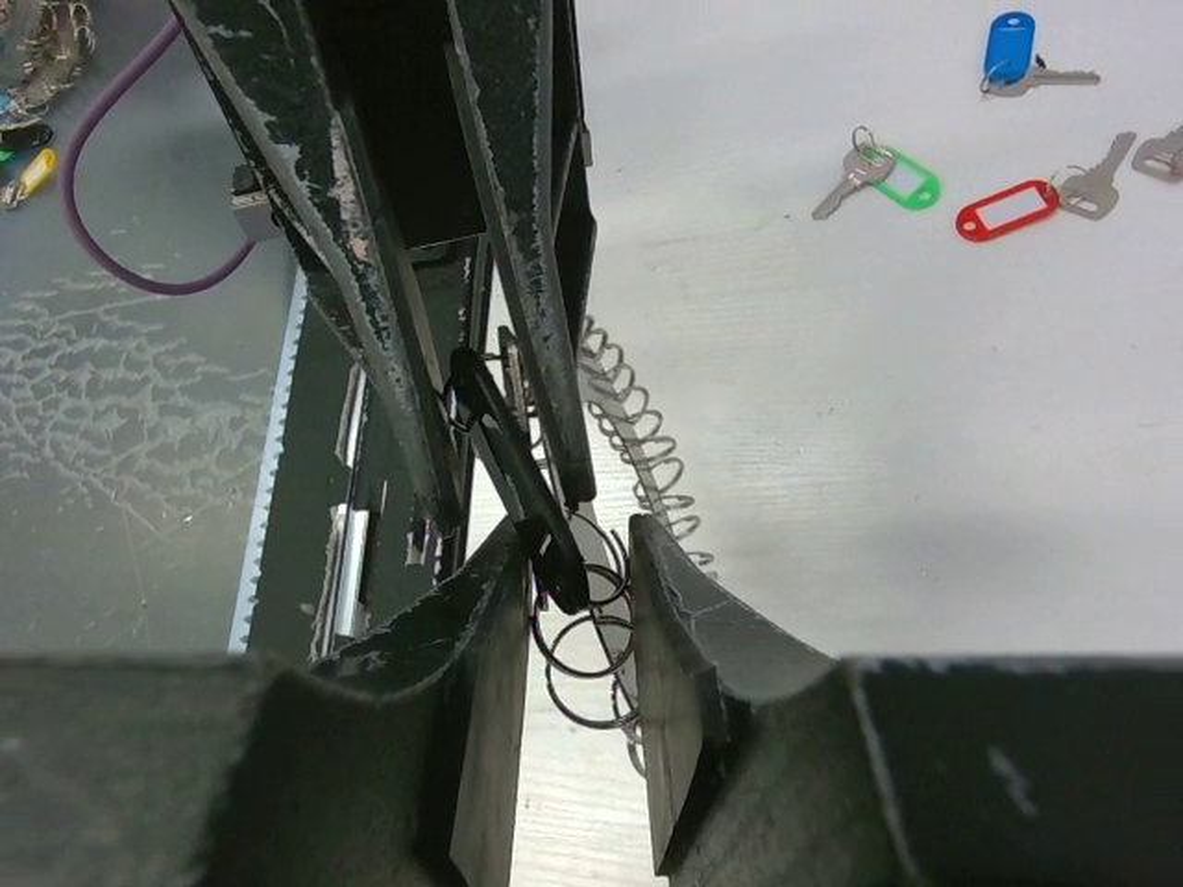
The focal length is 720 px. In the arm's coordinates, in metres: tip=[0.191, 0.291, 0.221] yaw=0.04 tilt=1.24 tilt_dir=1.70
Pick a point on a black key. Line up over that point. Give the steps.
Black key: at (511, 462)
Going straight down, the gripper lands at: (582, 527)
Error right in the image ≈ -0.004 m
Error up in the image ≈ 0.005 m
Image right, in the arm's axes = (cos(yaw), sin(yaw)) = (cos(0.04), sin(0.04)) = (0.999, 0.040)
Image up, in the arm's axes = (-sin(yaw), cos(yaw)) = (-0.040, 0.999)
Move = error right × image right + error up × image up = -0.004 × (0.999, 0.040) + 0.005 × (-0.040, 0.999) = (-0.004, 0.005) m
Goal = tip + move = (0.191, 0.291) + (-0.004, 0.005) = (0.187, 0.296) m
Distance to move = √((-0.004)² + 0.005²) = 0.006 m
Lined up to begin with (within 0.02 m)? 0.006 < 0.02, so yes
